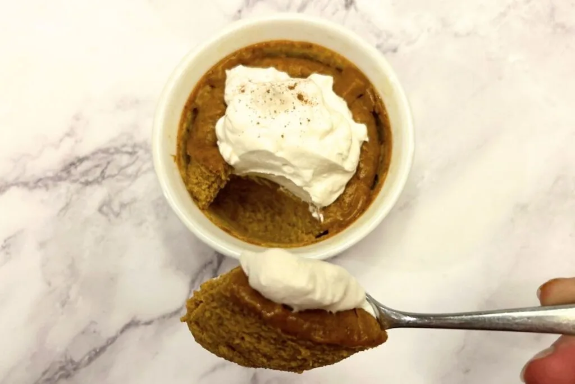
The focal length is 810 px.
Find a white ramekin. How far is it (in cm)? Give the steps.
Location: (262, 34)
Opposite edges: (154, 134), (409, 113)
Size in pixels = √((409 − 154)² + (134 − 113)²) = 256 px
Physical size ≈ 8.9 cm
Depth = focal length × physical size / size in pixels = 810 × 8.9 / 256 = 28.2 cm
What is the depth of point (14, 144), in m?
0.317
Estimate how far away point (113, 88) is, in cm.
31.9
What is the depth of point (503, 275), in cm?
30.9
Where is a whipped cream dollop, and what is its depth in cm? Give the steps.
Location: (290, 132)
Opposite edges: (226, 89), (352, 175)
Size in pixels = √((352 − 226)² + (175 − 89)²) = 153 px
Physical size ≈ 5.2 cm
Depth = focal length × physical size / size in pixels = 810 × 5.2 / 153 = 27.5 cm
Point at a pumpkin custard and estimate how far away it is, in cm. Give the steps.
Location: (267, 192)
Opposite edges: (177, 161), (389, 130)
Size in pixels = √((389 − 177)² + (161 − 130)²) = 214 px
Physical size ≈ 7.6 cm
Depth = focal length × physical size / size in pixels = 810 × 7.6 / 214 = 28.8 cm
